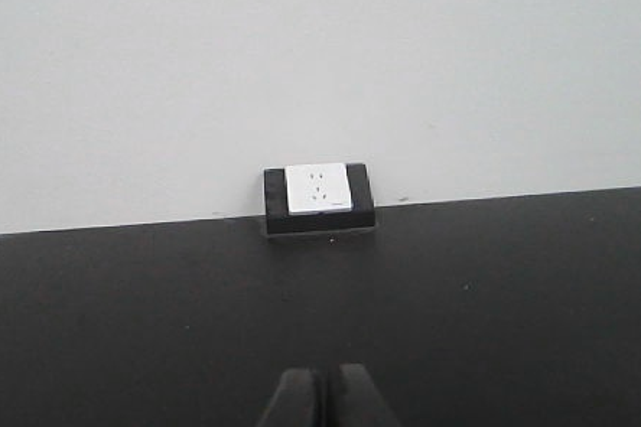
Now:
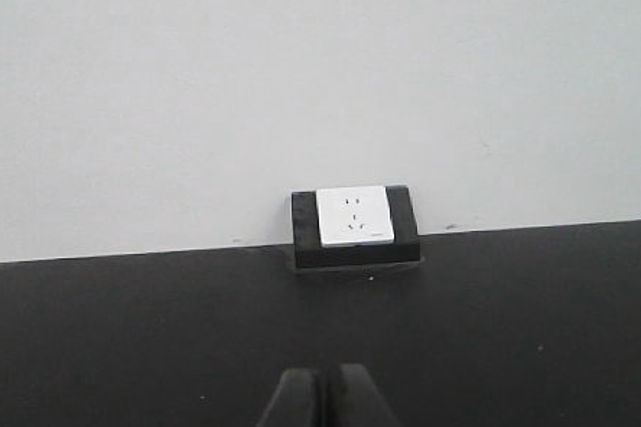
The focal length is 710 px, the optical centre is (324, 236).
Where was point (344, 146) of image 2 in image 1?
[309, 129]
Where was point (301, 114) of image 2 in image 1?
[270, 101]
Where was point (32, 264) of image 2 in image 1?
[36, 234]
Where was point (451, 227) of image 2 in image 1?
[403, 199]
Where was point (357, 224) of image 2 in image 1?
[320, 195]
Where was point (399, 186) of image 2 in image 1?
[357, 164]
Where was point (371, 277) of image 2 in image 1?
[332, 239]
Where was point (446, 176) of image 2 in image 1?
[398, 155]
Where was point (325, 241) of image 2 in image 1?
[292, 210]
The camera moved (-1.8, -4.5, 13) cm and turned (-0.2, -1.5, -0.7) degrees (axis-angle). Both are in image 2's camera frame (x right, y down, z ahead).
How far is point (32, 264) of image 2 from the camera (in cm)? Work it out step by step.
Same point in image 1: (36, 234)
Lens distortion: small
With the camera's turn undone = (36, 234) rotated by (0.2, 1.5, 0.7) degrees = (57, 228)
Disparity in y = 228 - 264 = -36 px
Pixels from centre = 228 - 236 = -8 px
Depth = (focal length × move down - pixels from centre × move ahead) / disparity = (710 × (-4.5) - (-8) × 13) / (-36) = (-3195 - (-104)) / (-36) = -3091 / (-36) = 85.9 cm
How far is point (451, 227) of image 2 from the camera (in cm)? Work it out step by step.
Same point in image 1: (403, 199)
Lens distortion: small
With the camera's turn undone = (403, 199) rotated by (0.2, 1.5, 0.7) degrees = (422, 197)
Disparity in y = 197 - 227 = -30 px
Pixels from centre = 197 - 236 = -39 px
Depth = (focal length × move down - pixels from centre × move ahead) / disparity = (710 × (-4.5) - (-39) × 13) / (-30) = (-3195 - (-507)) / (-30) = -2688 / (-30) = 89.6 cm
